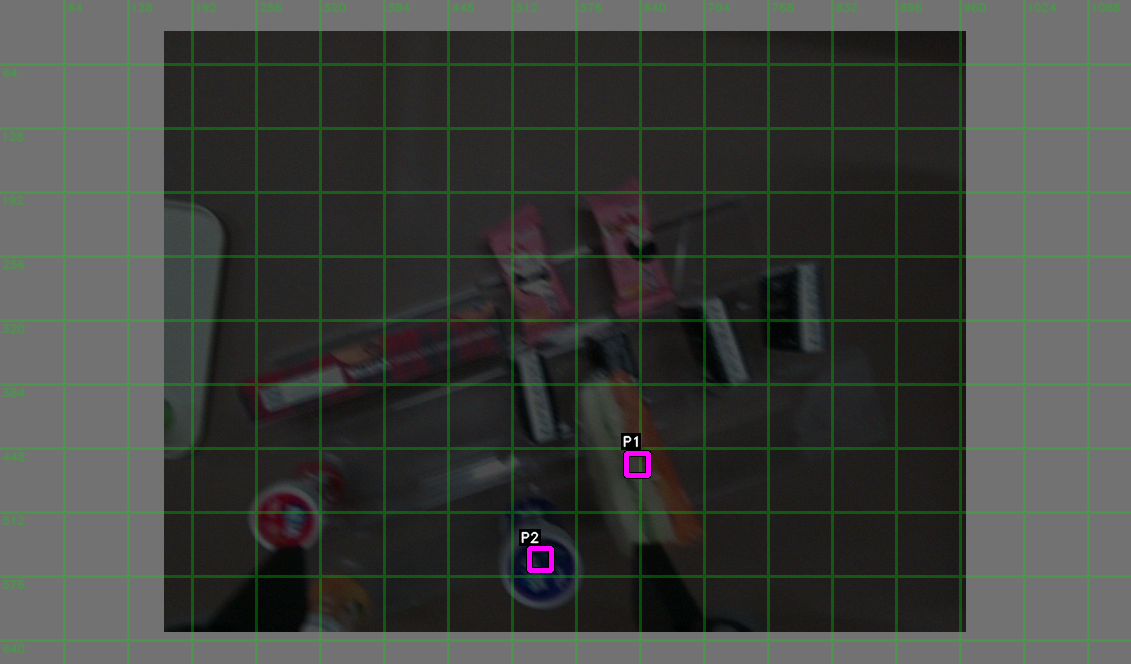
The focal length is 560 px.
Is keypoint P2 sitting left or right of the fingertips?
Right.
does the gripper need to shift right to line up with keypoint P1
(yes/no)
Yes.
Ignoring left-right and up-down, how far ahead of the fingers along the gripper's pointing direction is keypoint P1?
23.7 cm.
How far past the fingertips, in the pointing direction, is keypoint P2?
20.9 cm.
